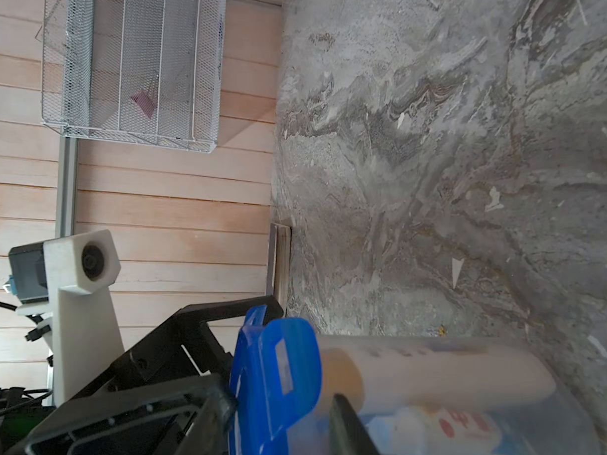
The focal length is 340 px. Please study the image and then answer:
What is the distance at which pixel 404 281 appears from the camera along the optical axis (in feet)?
0.933

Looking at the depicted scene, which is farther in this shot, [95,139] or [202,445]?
[95,139]

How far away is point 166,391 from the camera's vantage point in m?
0.128

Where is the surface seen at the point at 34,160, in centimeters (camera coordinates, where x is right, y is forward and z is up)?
(-55.4, 64.3, 12.8)

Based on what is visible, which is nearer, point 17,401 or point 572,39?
point 572,39

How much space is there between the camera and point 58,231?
0.644m

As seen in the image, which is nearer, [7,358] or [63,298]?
[63,298]

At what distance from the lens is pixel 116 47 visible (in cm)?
62.7

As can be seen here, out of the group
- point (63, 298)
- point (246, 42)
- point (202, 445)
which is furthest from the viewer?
point (246, 42)

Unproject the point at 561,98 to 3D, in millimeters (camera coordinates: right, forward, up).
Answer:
(126, 174, 59)

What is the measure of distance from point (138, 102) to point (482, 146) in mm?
639

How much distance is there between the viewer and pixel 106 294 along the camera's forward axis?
19.2 centimetres

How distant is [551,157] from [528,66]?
5.1cm

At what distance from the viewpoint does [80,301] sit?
0.176 meters

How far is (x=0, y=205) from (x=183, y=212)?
357 mm

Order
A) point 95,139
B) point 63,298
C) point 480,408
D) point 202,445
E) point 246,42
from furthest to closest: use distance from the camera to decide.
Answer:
point 246,42
point 95,139
point 63,298
point 480,408
point 202,445

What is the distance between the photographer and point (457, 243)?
23.2cm

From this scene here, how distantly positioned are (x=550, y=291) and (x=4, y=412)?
1.020 feet

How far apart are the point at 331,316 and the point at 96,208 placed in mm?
574

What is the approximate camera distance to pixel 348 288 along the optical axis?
0.377m

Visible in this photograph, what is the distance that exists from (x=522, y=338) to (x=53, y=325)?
24.7cm

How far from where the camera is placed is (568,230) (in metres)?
0.168

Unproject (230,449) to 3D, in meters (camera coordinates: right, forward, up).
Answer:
(-0.016, 0.072, -0.045)
